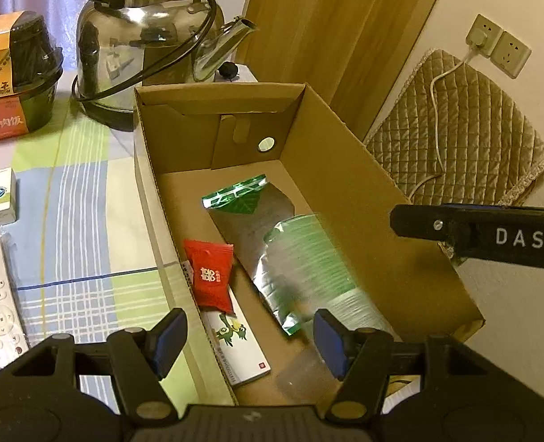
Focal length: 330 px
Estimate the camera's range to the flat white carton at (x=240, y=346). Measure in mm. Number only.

271

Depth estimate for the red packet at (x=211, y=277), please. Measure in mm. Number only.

282

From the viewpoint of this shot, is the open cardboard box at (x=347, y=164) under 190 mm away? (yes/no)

No.

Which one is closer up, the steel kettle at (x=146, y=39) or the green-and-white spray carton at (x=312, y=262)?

green-and-white spray carton

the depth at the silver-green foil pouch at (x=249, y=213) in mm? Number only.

352

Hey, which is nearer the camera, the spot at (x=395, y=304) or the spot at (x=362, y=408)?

spot at (x=362, y=408)

